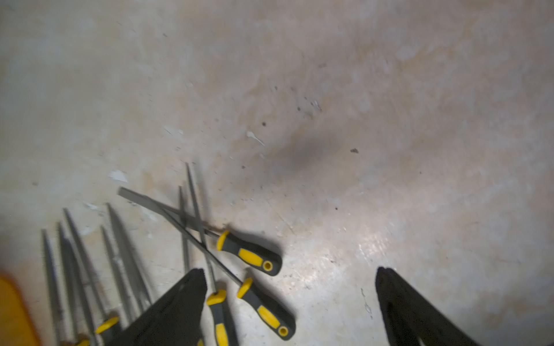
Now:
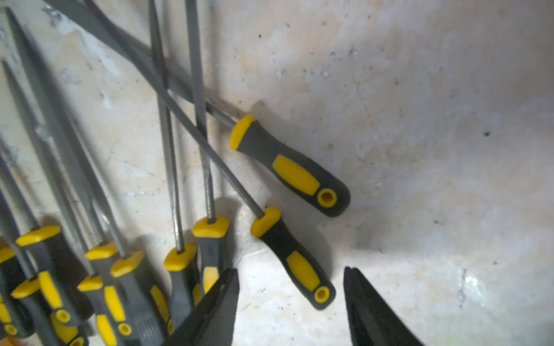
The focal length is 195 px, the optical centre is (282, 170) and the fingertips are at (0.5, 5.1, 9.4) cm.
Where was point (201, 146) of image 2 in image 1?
[204, 253]
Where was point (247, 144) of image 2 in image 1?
[226, 246]
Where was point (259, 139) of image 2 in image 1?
[228, 241]
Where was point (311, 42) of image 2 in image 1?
[242, 187]
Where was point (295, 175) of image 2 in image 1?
[249, 257]
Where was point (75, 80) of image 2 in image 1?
[134, 228]
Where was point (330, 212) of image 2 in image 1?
[271, 273]
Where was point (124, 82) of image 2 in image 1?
[159, 223]
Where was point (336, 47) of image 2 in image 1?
[254, 187]
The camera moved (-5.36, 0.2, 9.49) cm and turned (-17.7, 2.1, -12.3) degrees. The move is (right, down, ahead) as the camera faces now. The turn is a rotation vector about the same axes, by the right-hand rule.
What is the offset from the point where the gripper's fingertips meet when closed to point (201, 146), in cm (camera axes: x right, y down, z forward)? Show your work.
In image 1: (204, 253)
Lens distortion: small, but non-square pixels can throw off triangulation
Depth ≈ 9.3 cm
Right of the camera = (x - centre x) · depth / focal length = (201 - 282) · 9.3 / 195 = -3.9 cm
Down from the camera = (y - centre y) · depth / focal length = (146 - 170) · 9.3 / 195 = -1.1 cm
Offset = (right, down, depth) - fingertips = (-3.9, -1.1, 9.3) - (0.5, 5.1, 9.4) = (-4.4, -6.2, -0.1) cm
Between the fingers? no
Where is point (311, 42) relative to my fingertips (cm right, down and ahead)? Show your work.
In image 1: (242, 187)
Lens distortion: small, but non-square pixels can throw off triangulation
Depth ≈ 8.4 cm
Right of the camera ≈ 1.2 cm
Down from the camera ≈ -5.2 cm
Offset = (right, down, depth) - fingertips = (1.2, -5.2, 8.4) - (0.5, 5.1, 9.4) = (0.7, -10.3, -1.0) cm
Between the fingers? no
